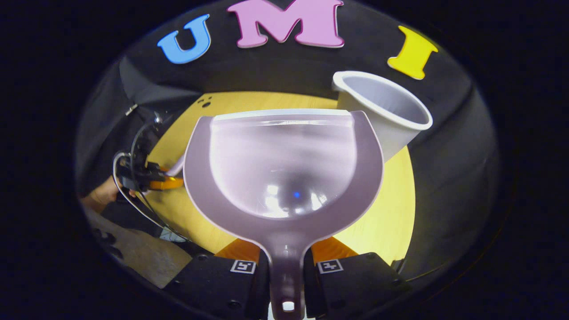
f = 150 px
Q: is the spot at 277,129 behind the spot at 406,166 depth-wise
Reply YES or NO.
A: NO.
Q: For this image, determine the depth of the white garbage bin located at 386,116.
A: About 16.9 centimeters.
Q: Compute the depth of the spot at 385,116 in camera coordinates.
A: About 17.1 centimeters.
Q: Work out how far the white garbage bin located at 386,116 is from the spot at 275,94.
A: About 48.1 centimeters.
Q: Between the spot at 361,73 and the spot at 334,159, which is nearer the lens?
A: The spot at 334,159.
Q: What distance is the spot at 311,150 from the camera at?
A: About 16.1 centimeters.
